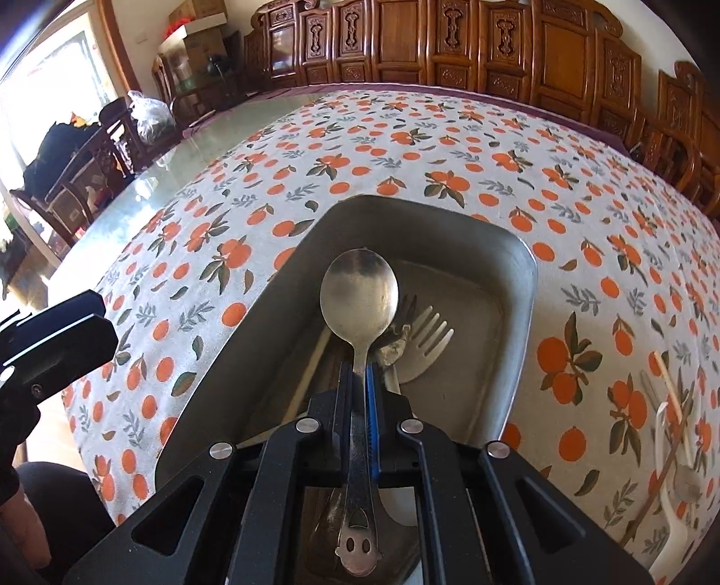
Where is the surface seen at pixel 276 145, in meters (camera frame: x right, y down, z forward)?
(-0.129, -0.247, 0.369)

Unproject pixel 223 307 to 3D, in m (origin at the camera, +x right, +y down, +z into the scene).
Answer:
(-0.106, 0.003, 0.201)

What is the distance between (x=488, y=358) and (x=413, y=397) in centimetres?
5.0

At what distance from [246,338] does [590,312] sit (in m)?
0.23

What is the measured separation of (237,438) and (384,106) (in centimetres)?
53.3

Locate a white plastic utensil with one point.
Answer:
(662, 432)

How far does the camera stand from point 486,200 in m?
0.23

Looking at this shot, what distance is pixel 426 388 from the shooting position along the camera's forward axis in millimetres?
146

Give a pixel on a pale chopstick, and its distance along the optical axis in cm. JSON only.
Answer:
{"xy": [311, 374], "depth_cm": 16.1}

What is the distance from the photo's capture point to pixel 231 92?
121.0cm

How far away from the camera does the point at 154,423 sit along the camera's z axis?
15.1cm

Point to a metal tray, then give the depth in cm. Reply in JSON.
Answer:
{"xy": [518, 257], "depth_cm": 13.2}

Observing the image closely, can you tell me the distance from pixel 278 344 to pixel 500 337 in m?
0.13

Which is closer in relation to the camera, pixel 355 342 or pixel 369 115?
pixel 355 342

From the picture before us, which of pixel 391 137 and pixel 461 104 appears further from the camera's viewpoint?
pixel 461 104

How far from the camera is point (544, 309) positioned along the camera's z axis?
0.16 meters

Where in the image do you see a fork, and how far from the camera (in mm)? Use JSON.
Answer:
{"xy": [425, 333], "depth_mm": 144}

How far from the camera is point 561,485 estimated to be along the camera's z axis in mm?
99

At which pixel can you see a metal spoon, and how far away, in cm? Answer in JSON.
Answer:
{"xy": [359, 293], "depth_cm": 14.7}

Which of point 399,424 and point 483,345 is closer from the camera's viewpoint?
point 399,424

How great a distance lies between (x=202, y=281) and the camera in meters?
0.22

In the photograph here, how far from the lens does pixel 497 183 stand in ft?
0.80
